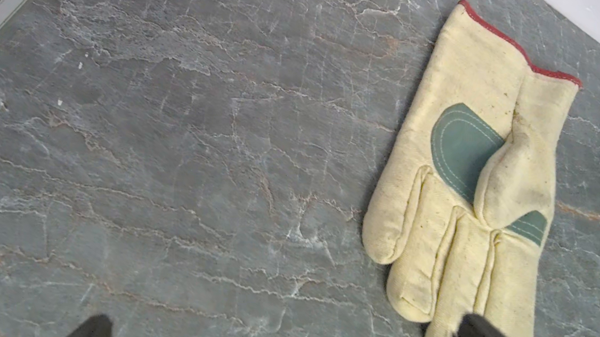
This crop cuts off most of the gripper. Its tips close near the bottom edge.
hmm, the cream work glove at (x=475, y=175)... left of my hand or right?

right

From the camera, how far is the cream work glove at (x=475, y=175)?

0.267 m

